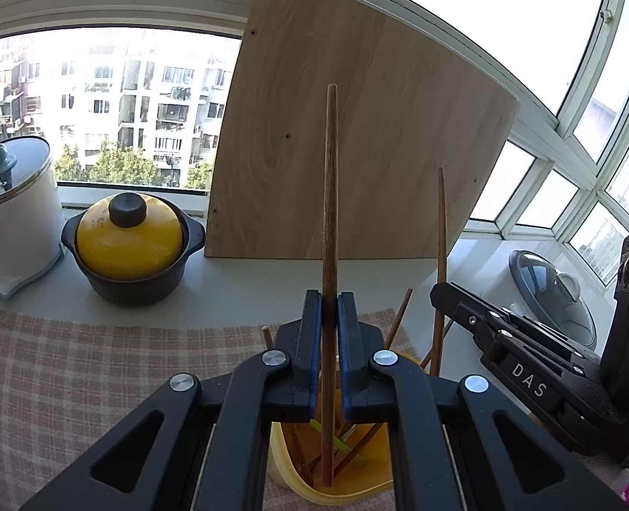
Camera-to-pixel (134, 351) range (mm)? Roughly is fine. 295 millimetres.
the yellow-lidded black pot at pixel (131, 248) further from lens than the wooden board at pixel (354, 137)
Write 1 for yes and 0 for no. 0
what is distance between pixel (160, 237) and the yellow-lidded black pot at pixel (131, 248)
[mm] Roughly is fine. 42 millimetres.
